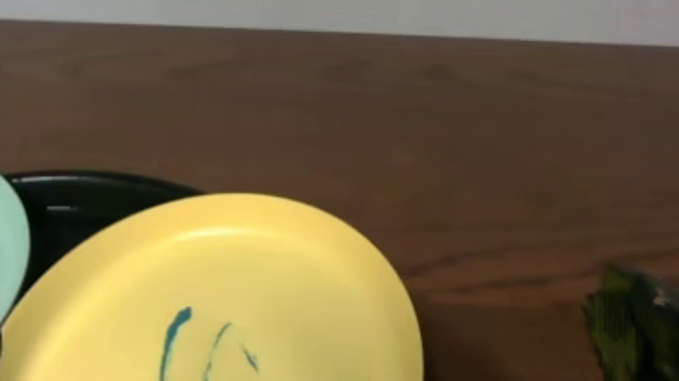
Which vertical edge of the frame is the closest one to the yellow plate @ (218,328), right or left?
A: right B: left
B

To look directly at the yellow plate @ (218,328), should a person sharing the camera's viewpoint turn left or right?
A: left B: right
A

